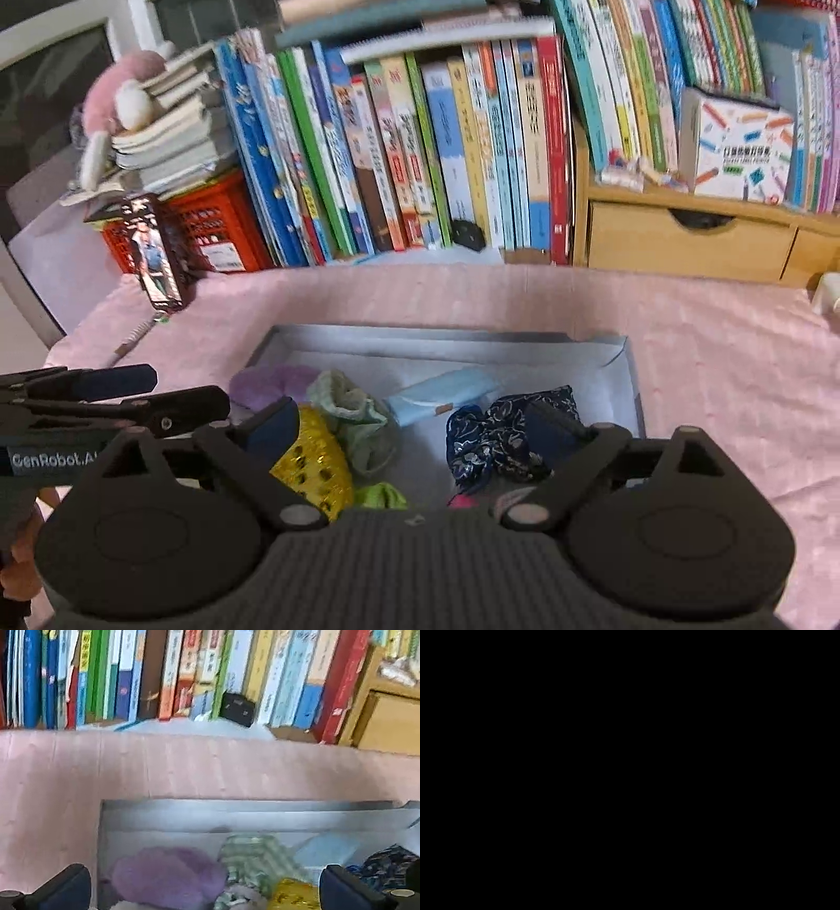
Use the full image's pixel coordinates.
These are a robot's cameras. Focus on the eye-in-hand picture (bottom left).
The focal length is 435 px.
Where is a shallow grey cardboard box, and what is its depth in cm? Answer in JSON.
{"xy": [269, 809], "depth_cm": 33.5}
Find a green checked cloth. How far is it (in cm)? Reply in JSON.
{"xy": [254, 858], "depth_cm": 25.3}
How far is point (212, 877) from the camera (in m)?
0.247
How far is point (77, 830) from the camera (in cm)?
31.3
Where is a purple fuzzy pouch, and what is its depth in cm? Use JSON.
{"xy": [167, 878], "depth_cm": 23.0}
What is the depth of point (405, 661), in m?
0.460
